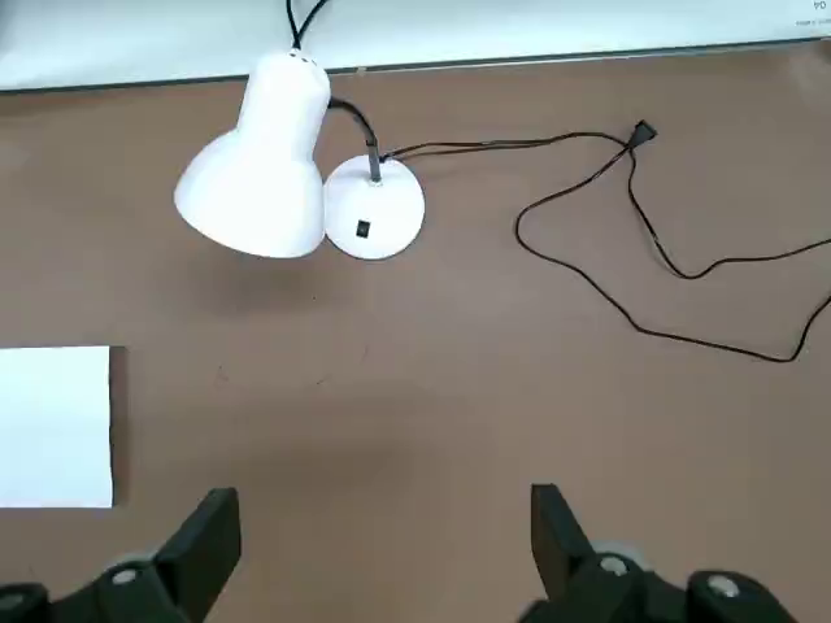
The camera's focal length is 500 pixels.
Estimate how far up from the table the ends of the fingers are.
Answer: I'd estimate 0.512m.
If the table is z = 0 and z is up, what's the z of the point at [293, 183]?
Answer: Its height is 0.322m.
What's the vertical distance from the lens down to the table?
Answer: The camera is at 0.670m.
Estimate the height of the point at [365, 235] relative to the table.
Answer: It's 0.028m up.
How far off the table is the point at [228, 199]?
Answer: Its height is 0.336m.
